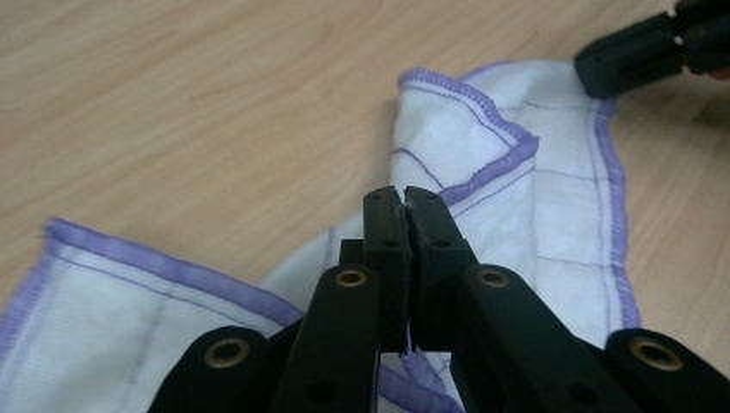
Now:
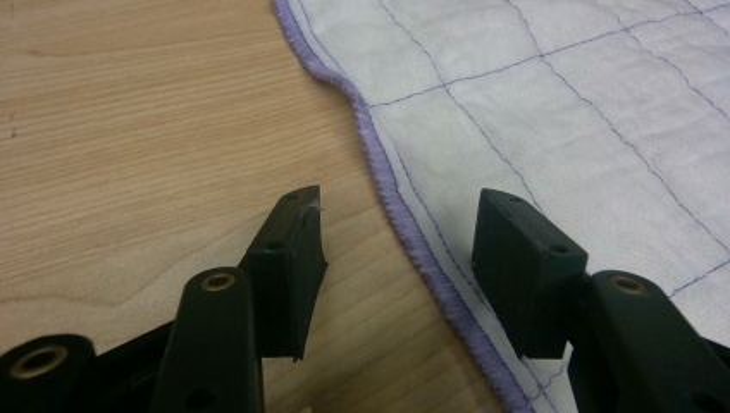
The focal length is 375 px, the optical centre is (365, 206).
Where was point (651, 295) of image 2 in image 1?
on the gripper
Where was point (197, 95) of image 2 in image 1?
out of view
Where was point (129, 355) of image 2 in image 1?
on the gripper
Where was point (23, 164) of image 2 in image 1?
out of view
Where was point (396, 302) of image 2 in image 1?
out of view
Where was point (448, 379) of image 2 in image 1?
out of view
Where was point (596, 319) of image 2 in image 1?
on the gripper
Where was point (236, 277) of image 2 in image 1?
on the gripper
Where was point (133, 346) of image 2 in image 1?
on the gripper
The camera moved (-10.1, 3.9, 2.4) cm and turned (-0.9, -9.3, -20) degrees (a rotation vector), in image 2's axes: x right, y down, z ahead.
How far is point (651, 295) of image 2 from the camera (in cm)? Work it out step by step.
In image 1: it moves with the camera, so can't triangulate
Estimated depth ~ 6.3 cm
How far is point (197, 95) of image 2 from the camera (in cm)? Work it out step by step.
In image 1: out of view, so can't triangulate
Estimated depth ~ 13.5 cm
